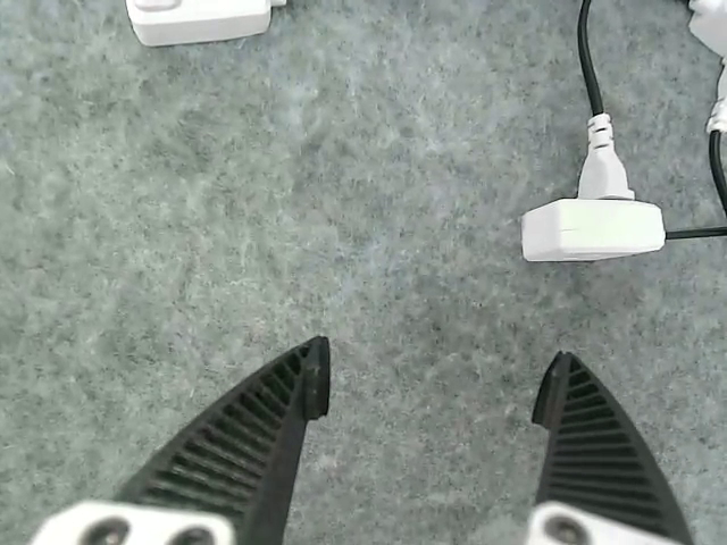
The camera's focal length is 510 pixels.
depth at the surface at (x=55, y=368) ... 18.6 cm
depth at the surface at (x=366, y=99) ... 21.1 cm
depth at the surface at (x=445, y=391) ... 21.3 cm
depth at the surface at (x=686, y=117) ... 23.9 cm
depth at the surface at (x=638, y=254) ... 23.2 cm
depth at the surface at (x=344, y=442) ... 20.5 cm
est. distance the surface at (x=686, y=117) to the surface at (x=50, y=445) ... 30.0 cm
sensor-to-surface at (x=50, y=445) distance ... 18.5 cm
